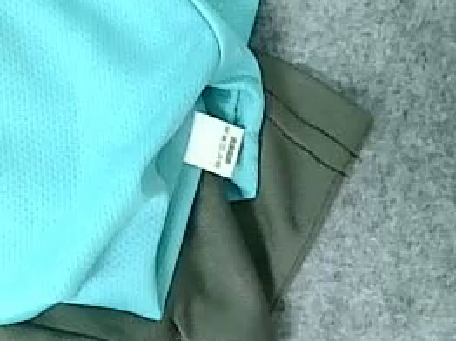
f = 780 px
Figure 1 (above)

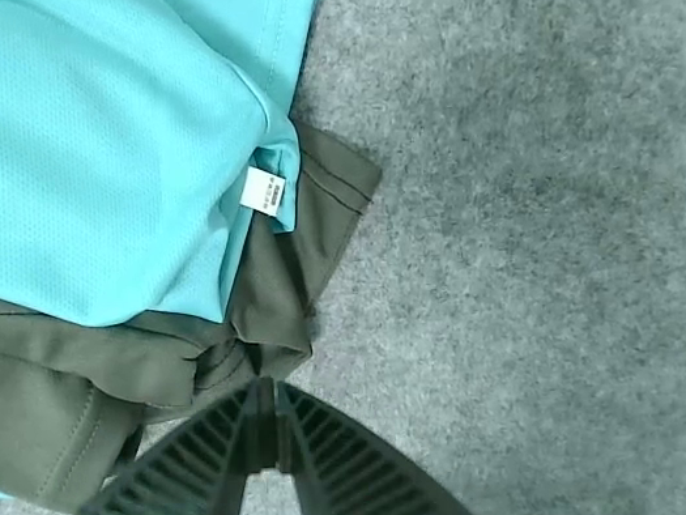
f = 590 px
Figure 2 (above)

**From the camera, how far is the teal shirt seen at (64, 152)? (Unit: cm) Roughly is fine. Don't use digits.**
Seventeen centimetres

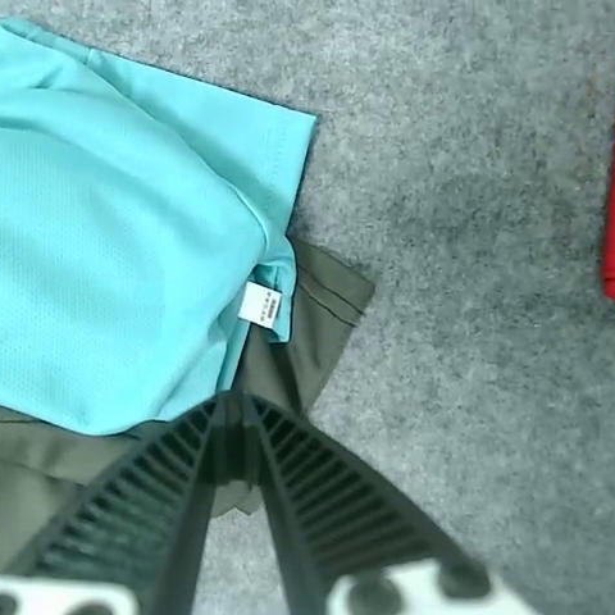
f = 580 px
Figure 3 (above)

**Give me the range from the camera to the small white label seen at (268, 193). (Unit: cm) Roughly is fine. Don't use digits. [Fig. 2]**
Nineteen centimetres

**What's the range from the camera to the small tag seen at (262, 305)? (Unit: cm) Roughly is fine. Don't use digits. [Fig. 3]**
Twenty centimetres

